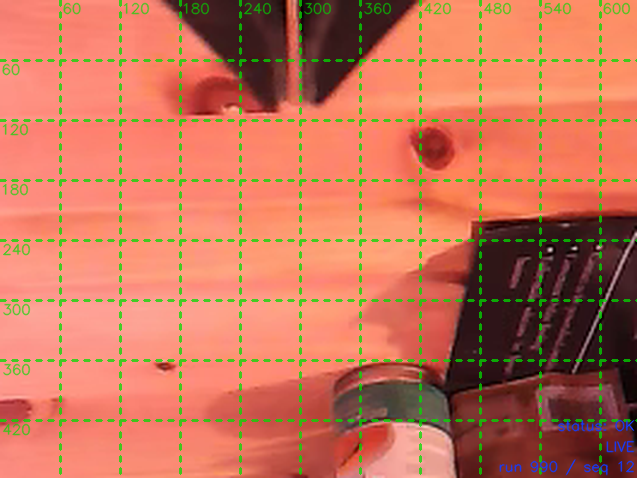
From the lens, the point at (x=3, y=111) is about 13.4 inches away.
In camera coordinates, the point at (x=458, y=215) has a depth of 15.7 inches.
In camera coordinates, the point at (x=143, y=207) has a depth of 15.1 inches.
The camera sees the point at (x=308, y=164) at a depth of 14.6 inches.
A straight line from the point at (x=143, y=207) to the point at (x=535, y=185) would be 5.5 inches long.
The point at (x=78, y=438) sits 21.4 inches from the camera.
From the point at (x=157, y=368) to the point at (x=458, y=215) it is 6.5 inches.
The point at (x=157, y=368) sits 19.1 inches from the camera.
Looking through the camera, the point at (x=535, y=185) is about 15.2 inches away.
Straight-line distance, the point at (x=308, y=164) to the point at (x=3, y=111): 3.9 inches.
